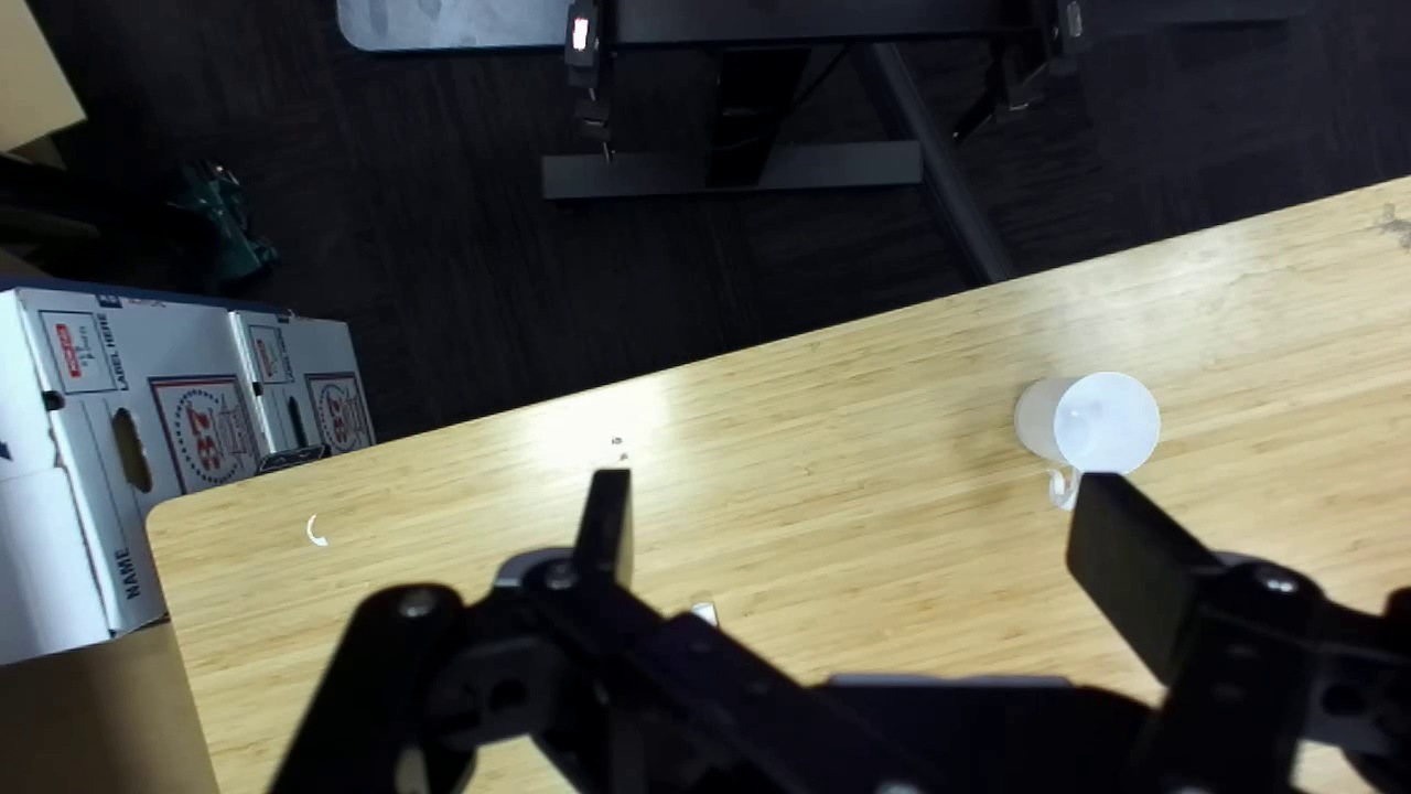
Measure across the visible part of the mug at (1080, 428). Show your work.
True size ≈ 9.0 cm
Edges: (1035, 454), (1148, 390)
Size in the image = √((1148 - 1035)² + (454 - 390)²) = 130 px
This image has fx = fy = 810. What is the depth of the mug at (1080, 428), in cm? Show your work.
Distance from the camera = focal length × true size / size in the image = 810 × 9.0 / 130 = 56.1 cm
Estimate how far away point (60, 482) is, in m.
0.742
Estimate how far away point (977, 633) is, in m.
0.655
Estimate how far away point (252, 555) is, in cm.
67.0
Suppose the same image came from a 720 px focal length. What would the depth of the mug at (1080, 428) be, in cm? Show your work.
Distance from the camera = focal length × true size / size in the image = 720 × 9.0 / 130 = 49.8 cm
